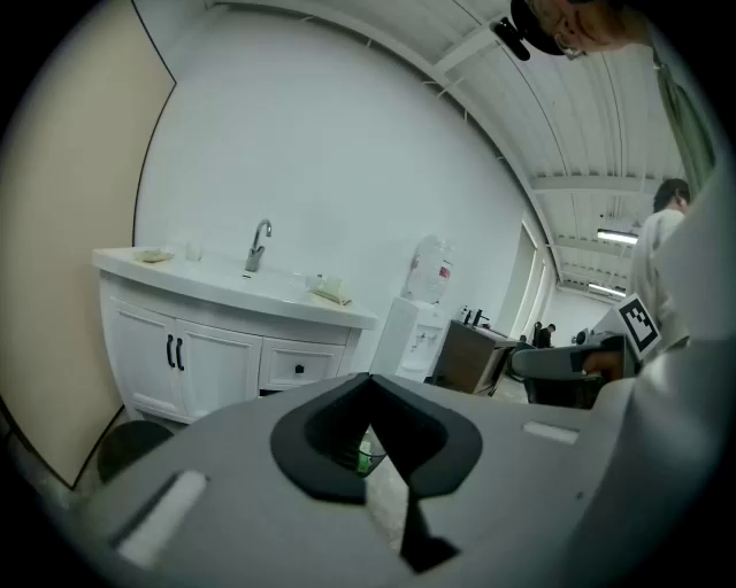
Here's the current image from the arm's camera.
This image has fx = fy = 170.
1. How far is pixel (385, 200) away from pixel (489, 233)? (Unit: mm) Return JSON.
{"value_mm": 1267}
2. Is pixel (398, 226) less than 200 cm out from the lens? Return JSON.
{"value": true}
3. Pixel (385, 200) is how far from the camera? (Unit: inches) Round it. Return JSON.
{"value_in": 40}
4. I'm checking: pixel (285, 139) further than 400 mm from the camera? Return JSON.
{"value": true}
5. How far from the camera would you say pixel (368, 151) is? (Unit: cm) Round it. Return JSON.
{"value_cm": 89}
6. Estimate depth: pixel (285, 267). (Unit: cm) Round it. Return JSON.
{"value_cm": 87}
